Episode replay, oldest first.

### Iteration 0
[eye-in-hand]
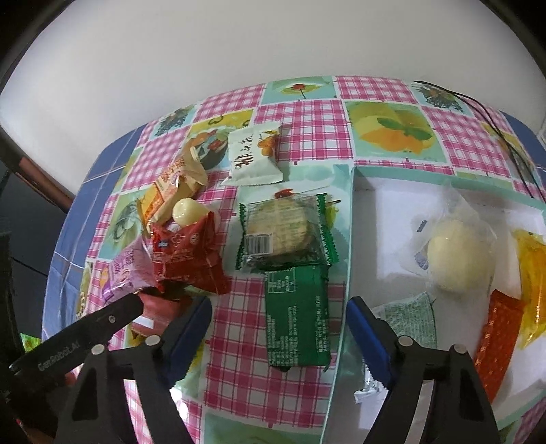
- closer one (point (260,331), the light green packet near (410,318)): light green packet near (410,318)
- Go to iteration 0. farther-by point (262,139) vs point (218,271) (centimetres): 4
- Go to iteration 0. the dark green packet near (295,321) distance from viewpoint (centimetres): 13

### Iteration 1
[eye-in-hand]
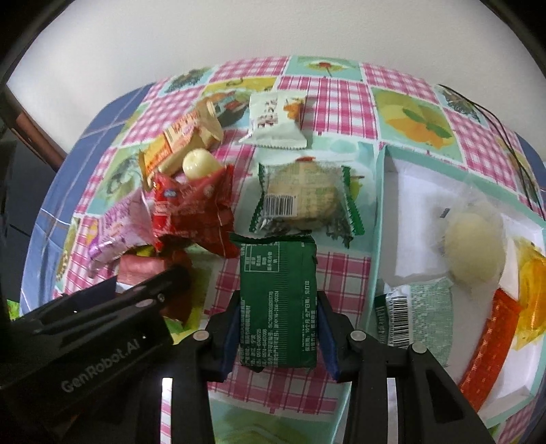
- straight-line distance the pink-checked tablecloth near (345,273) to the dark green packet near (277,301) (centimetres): 7
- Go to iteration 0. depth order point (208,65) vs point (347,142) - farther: point (208,65)

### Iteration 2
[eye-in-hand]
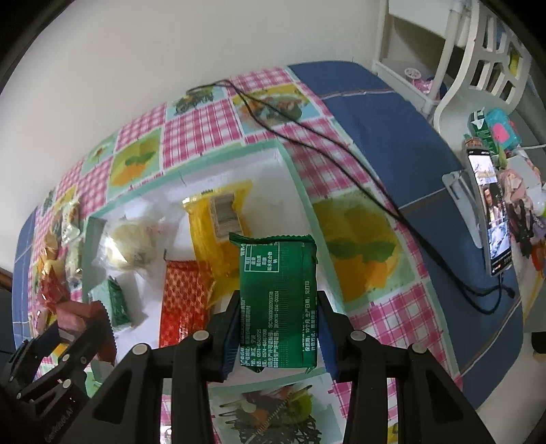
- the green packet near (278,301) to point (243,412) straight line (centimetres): 15
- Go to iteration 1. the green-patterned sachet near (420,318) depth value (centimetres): 10
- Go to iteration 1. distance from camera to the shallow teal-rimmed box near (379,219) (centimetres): 13
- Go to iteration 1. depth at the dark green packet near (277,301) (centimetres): 10
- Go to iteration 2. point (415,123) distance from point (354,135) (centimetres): 14
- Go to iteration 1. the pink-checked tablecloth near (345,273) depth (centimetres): 15
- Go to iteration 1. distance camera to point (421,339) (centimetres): 10
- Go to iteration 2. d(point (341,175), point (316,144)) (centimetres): 6
